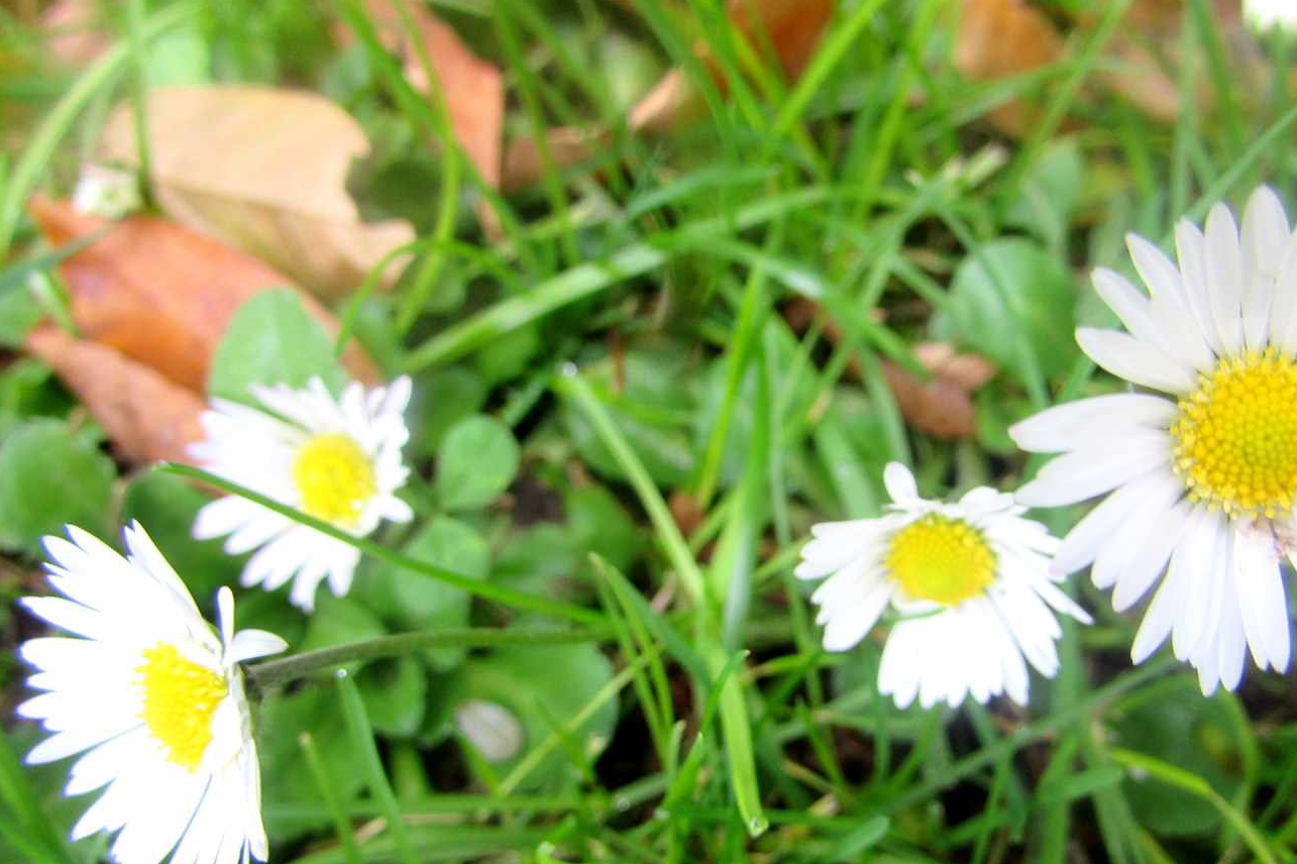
What depth does the camera see the yellow pollen disc at x=1262, y=433 at?
(A) 0.051 m (B) 0.074 m
=> A
If you measured from the camera, would the daisy flower at x=1287, y=431 or the dry brown leaf at x=165, y=291 be closer?
(A) the daisy flower (B) the dry brown leaf
=> A
